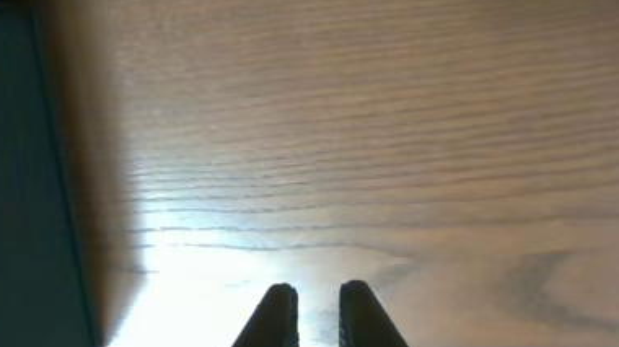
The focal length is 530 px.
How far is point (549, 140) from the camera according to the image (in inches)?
10.17

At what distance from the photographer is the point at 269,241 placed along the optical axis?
27.1 centimetres

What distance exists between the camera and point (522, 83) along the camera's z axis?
25.3cm

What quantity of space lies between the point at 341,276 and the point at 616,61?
17.1cm

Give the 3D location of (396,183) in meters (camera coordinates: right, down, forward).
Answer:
(0.043, 0.004, 0.264)

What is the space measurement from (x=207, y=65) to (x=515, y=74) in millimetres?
150

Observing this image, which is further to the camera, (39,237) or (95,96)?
(95,96)

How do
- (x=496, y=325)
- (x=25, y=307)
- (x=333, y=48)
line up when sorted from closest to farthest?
(x=25, y=307) → (x=333, y=48) → (x=496, y=325)

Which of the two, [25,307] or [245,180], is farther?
[245,180]

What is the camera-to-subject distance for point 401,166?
263 mm

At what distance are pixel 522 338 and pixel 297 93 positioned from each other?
0.557 feet

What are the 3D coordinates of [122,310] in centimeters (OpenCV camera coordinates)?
(-9.6, 7.0, 28.0)

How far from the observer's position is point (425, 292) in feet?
0.901

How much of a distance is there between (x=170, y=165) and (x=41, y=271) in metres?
0.073

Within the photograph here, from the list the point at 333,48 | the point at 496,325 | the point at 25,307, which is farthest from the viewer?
the point at 496,325

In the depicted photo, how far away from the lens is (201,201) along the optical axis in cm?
26.8

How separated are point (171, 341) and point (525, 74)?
0.224m

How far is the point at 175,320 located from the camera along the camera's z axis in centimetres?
28.1

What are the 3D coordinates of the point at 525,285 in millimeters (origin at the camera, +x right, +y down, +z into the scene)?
(110, 56, 273)

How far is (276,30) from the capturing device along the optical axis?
251 mm

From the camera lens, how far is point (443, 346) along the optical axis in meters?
0.280

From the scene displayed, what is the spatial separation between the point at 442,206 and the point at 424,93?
0.186 feet
